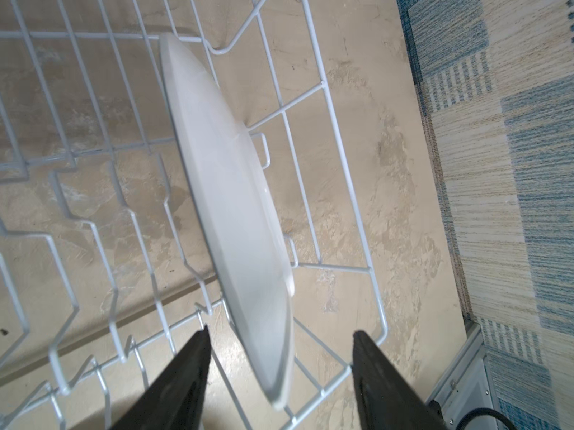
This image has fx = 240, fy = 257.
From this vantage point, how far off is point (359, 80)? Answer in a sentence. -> From the viewpoint of this photo, point (359, 80) is 37.1 cm away.
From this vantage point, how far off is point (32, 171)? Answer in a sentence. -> From the viewpoint of this photo, point (32, 171) is 17.6 cm away.
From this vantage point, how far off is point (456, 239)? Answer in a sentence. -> From the viewpoint of this photo, point (456, 239) is 53.9 cm away.
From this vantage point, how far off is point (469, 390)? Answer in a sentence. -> From the viewpoint of this photo, point (469, 390) is 51.9 cm away.
